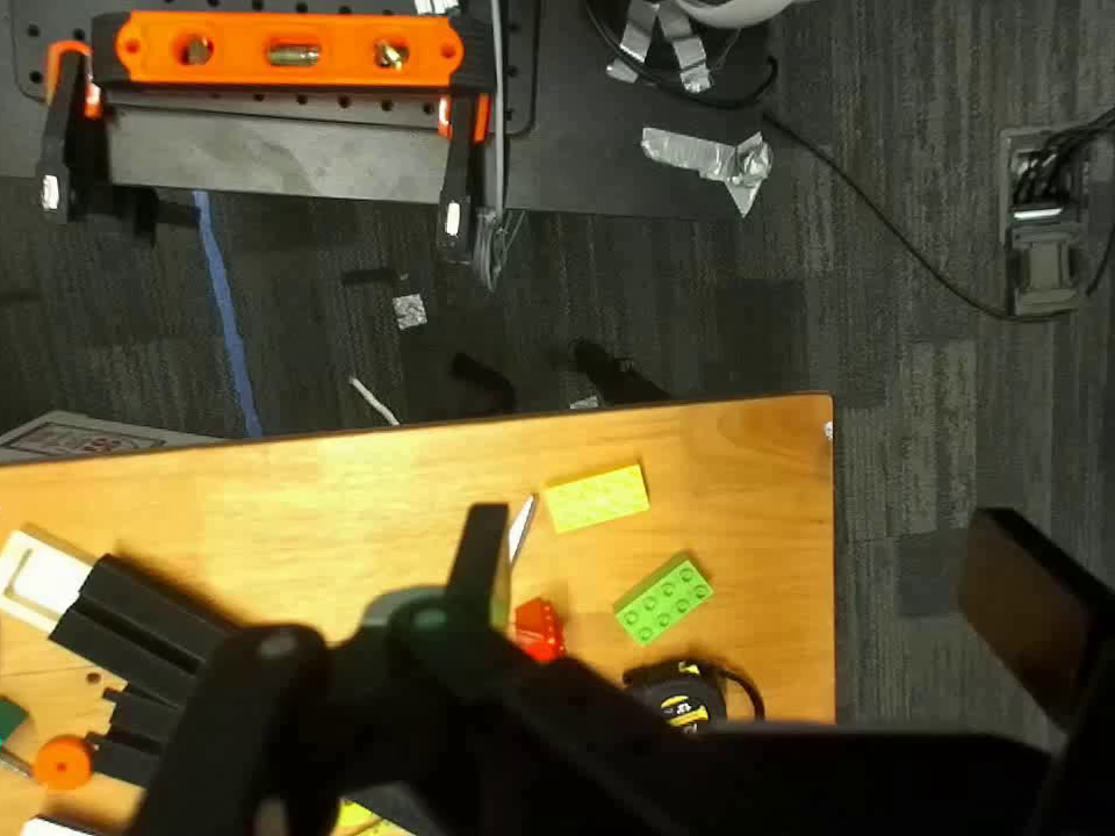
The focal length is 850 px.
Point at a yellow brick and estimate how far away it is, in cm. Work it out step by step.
Location: (590, 501)
Opposite edges: (548, 511), (645, 486)
Size in pixels = √((645 − 548)² + (511 − 486)²) = 100 px
Actual size ≈ 6.7 cm
Distance from the camera = focal length × actual size ÷ size in pixels = 850 × 6.7 ÷ 100 = 57.0 cm
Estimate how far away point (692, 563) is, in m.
0.586
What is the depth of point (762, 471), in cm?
58.7
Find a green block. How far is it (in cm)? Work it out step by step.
Location: (667, 596)
Opposite edges: (625, 628), (698, 571)
Size in pixels = √((698 − 625)² + (628 − 571)²) = 93 px
Actual size ≈ 6.4 cm
Distance from the camera = focal length × actual size ÷ size in pixels = 850 × 6.4 ÷ 93 = 58.5 cm
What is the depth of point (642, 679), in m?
0.590
